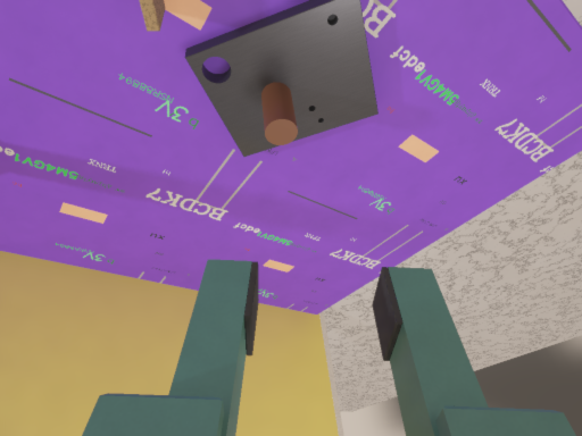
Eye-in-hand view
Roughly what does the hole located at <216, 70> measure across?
30 millimeters
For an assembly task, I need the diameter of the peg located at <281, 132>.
33 millimeters
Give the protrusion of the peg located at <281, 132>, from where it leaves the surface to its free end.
64 millimeters
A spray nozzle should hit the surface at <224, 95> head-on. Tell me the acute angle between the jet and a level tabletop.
90°
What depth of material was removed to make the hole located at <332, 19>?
11 millimeters
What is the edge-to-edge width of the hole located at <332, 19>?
10 millimeters
